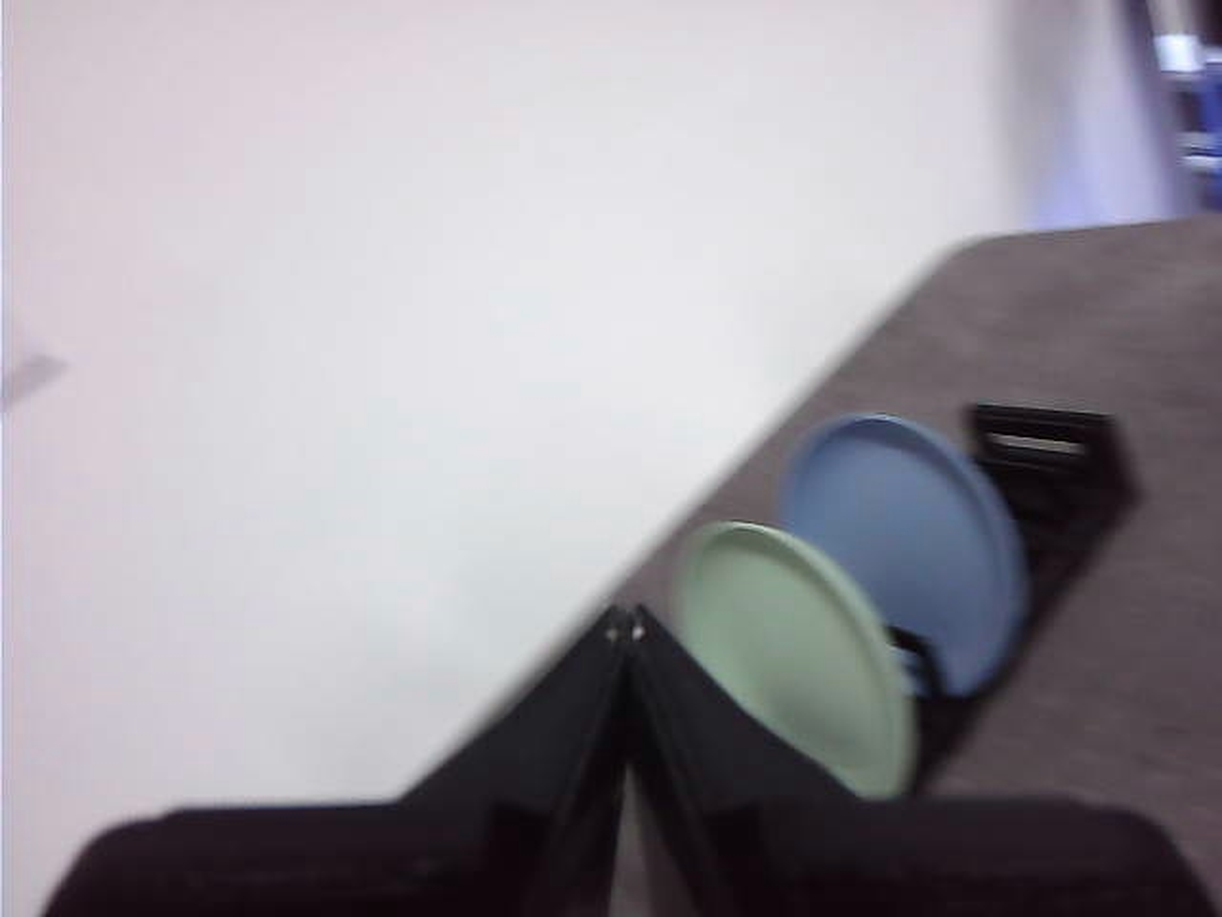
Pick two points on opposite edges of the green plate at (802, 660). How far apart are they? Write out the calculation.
Physical span ≈ 19.5 cm
Opposite edges: (690, 537), (913, 760)
Span in pixels = √((913 − 690)² + (760 − 537)²) = 315 px
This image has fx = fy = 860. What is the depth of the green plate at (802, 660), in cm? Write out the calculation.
Depth = focal length × physical span / span in pixels = 860 × 19.5 / 315 = 53.2 cm
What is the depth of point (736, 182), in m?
0.948
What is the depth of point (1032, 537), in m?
0.640
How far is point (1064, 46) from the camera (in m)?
1.287
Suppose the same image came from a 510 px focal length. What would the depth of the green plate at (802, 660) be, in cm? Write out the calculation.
Depth = focal length × physical span / span in pixels = 510 × 19.5 / 315 = 31.6 cm
